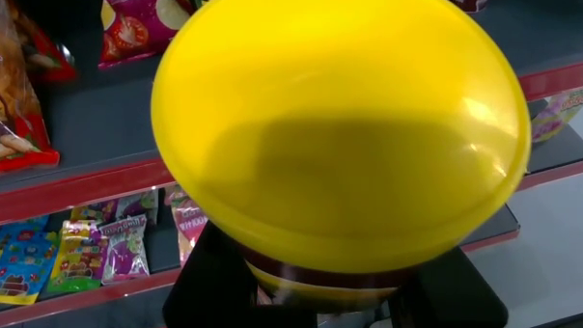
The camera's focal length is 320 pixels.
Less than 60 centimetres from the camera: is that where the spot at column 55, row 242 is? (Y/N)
N

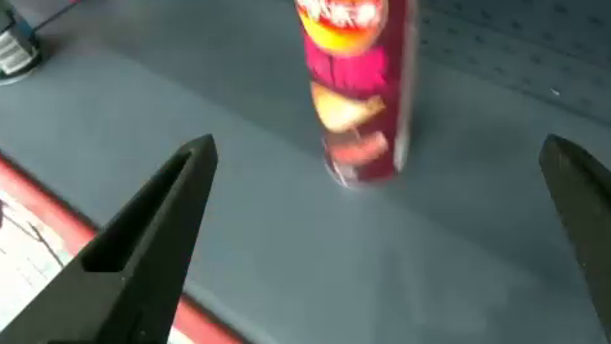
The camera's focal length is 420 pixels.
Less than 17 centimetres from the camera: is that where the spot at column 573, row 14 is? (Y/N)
N

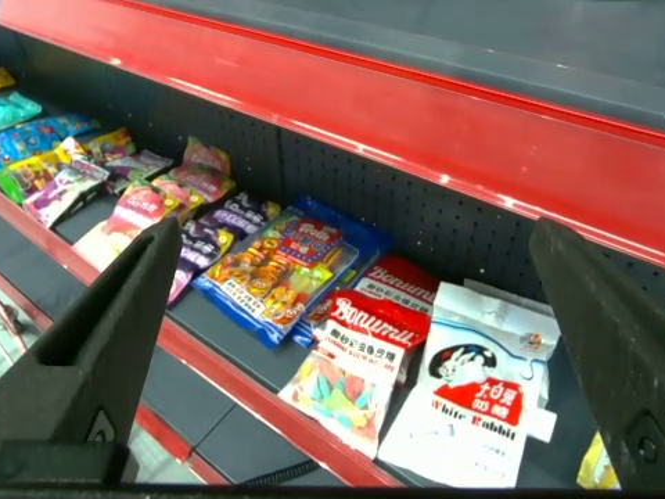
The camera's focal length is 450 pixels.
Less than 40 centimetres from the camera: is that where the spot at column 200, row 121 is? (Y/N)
N

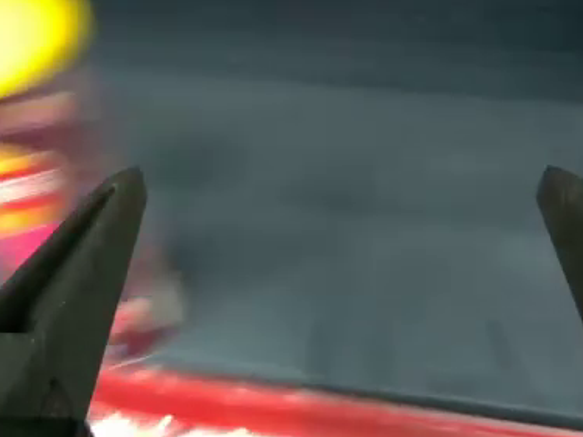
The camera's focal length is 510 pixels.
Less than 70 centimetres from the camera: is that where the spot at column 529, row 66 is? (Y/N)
Y

